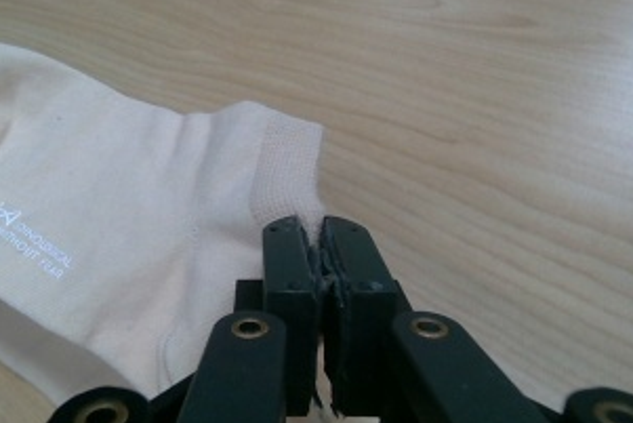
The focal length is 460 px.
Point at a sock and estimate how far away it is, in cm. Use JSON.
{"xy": [85, 203], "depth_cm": 13.9}
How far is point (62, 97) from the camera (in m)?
0.170
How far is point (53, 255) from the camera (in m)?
0.124
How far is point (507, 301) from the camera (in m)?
0.156
